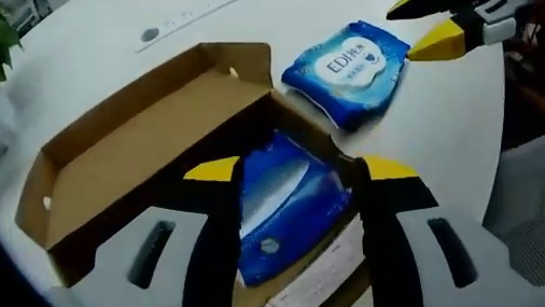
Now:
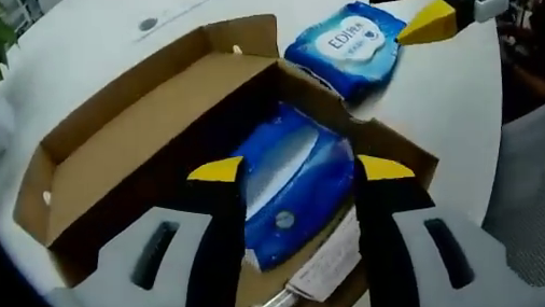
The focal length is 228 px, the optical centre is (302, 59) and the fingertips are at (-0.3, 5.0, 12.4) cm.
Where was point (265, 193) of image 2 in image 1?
[254, 218]
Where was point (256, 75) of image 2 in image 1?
[250, 106]
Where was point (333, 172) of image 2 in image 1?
[320, 205]
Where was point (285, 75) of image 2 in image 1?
[278, 106]
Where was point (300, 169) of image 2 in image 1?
[288, 200]
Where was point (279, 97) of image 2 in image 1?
[273, 126]
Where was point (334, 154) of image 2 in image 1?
[322, 186]
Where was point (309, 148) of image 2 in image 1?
[299, 178]
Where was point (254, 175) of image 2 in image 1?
[247, 197]
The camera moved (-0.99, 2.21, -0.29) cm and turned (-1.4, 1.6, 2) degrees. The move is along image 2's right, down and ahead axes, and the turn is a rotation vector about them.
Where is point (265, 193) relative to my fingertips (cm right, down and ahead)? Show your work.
Match in image 1: (254, 218)
Lens distortion: too large to triangulate
Depth by eye: about 14.4 cm
Right of the camera: about -2.7 cm
Down from the camera: about 9.8 cm
From the fingertips = (right, down, depth) - fingertips = (-2.7, 9.8, 14.4) - (-0.3, 5.0, 12.4) = (-2.4, 4.8, 2.0) cm
Would the fingertips close on that exact spot? no
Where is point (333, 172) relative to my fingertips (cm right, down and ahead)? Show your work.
Match in image 1: (320, 205)
Lens distortion: too large to triangulate
Depth by eye: about 16.0 cm
Right of the camera: about 2.4 cm
Down from the camera: about 8.8 cm
From the fingertips = (right, down, depth) - fingertips = (2.4, 8.8, 16.0) - (-0.3, 5.0, 12.4) = (2.7, 3.8, 3.6) cm
Would the fingertips close on that exact spot? no
